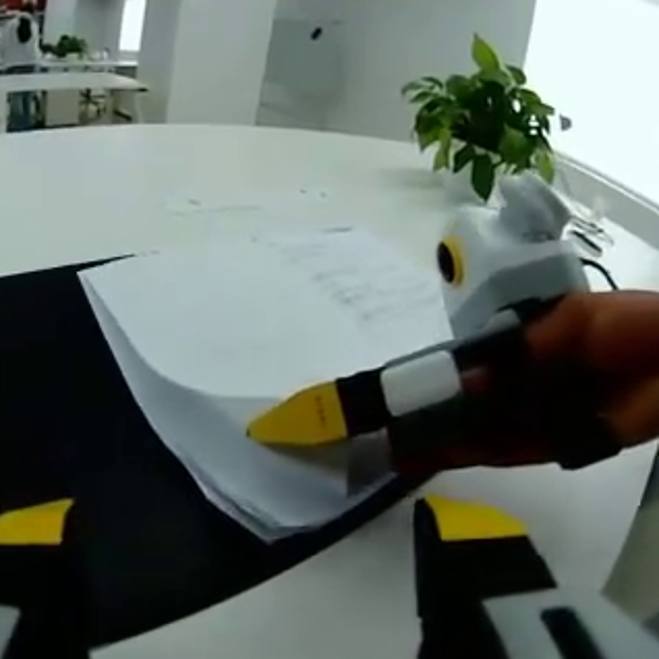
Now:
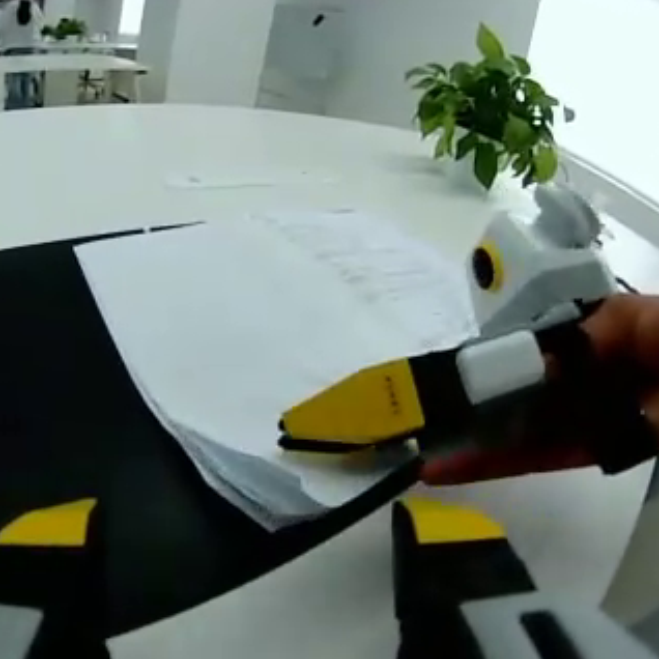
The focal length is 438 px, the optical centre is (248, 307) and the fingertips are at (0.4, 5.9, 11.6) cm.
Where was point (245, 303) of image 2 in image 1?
[244, 325]
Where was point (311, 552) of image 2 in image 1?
[310, 560]
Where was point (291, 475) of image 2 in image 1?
[284, 487]
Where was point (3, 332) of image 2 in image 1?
[12, 356]
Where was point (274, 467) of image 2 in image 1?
[268, 480]
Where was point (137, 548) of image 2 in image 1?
[142, 559]
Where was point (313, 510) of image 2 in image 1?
[310, 521]
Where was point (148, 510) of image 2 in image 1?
[151, 525]
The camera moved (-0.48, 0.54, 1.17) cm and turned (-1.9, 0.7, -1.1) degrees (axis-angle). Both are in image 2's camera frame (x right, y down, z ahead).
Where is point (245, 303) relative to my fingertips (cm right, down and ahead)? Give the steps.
In image 1: (244, 325)
Lens distortion: small
Without the rotation = (244, 325) rotated by (1.9, -0.7, 1.1) degrees = (238, 310)
Disparity in x = 238 - 245 = -7 px, too small to triangulate
Depth ≈ 32.6 cm
Right of the camera = (x - centre x) × depth / focal length = (245 - 248) × 32.6 / 438 = -0.2 cm
Down from the camera = (y - centre y) × depth / focal length = (303 - 307) × 32.6 / 438 = -0.3 cm
From the fingertips = (right, down, depth) - fingertips = (-0.2, -0.3, 32.6) - (0.4, 5.9, 11.6) = (-0.6, -6.2, 21.0) cm
Would the fingertips close on that exact spot? no
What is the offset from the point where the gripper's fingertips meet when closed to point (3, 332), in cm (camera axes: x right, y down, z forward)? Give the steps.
In image 1: (12, 356)
Lens distortion: too large to triangulate
Depth ≈ 26.0 cm
Right of the camera ≈ -16.4 cm
Down from the camera ≈ 1.7 cm
From the fingertips = (right, down, depth) - fingertips = (-16.4, 1.7, 26.0) - (0.4, 5.9, 11.6) = (-16.8, -4.2, 14.4) cm
Would the fingertips close on that exact spot? no
